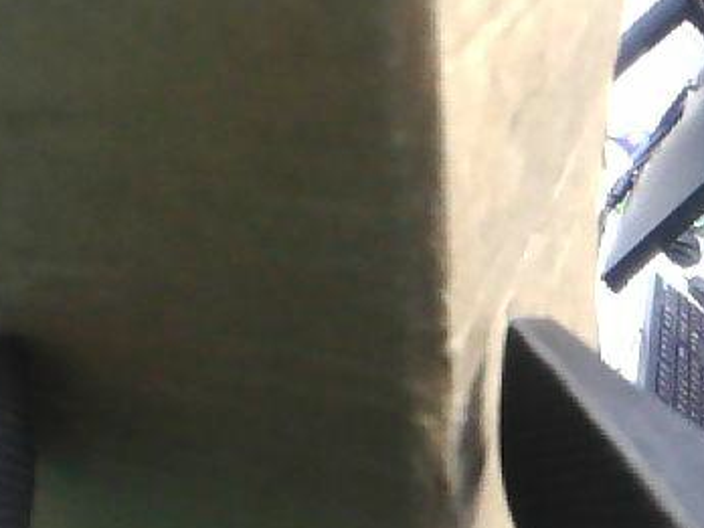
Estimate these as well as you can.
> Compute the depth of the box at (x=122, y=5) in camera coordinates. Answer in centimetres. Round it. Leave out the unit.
9
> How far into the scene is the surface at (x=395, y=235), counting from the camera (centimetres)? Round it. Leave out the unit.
9
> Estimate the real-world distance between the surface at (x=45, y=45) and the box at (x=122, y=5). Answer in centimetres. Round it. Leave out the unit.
1
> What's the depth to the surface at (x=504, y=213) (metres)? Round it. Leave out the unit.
0.12
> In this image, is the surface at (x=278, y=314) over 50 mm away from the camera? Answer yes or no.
Yes.
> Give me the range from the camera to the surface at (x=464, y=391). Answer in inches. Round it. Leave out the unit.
4
